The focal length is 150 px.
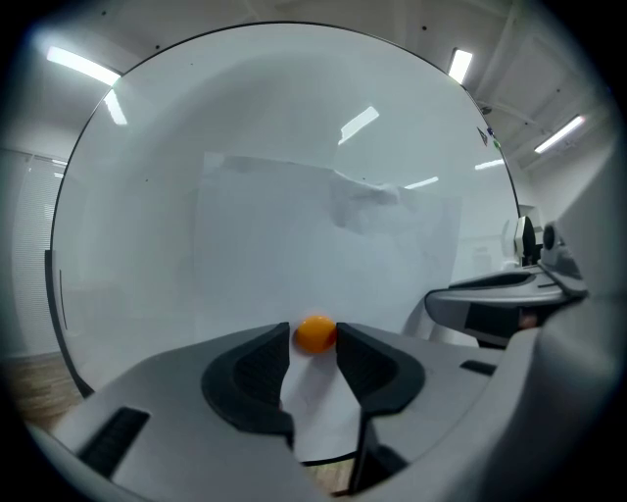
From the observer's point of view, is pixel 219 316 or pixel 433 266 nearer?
pixel 219 316

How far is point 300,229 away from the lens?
0.101 metres

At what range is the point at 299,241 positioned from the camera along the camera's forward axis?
100 mm

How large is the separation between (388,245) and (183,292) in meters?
0.163

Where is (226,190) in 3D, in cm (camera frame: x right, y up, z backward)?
(-6.4, 4.5, -9.6)

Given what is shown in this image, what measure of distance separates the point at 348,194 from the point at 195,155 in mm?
134

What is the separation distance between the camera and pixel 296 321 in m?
0.100

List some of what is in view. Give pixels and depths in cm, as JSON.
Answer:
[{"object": "small orange magnet", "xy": [313, 334], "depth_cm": 9.7}]

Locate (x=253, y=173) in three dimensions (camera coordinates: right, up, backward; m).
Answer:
(-0.045, 0.059, -0.099)

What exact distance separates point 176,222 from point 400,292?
7.43 inches

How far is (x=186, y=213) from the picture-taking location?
3.62 inches

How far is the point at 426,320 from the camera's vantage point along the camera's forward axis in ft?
0.373

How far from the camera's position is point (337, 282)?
10.4 cm

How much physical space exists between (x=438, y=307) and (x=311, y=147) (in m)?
0.167

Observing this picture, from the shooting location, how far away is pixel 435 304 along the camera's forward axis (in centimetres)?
9.9

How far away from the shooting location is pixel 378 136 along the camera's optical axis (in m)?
0.116
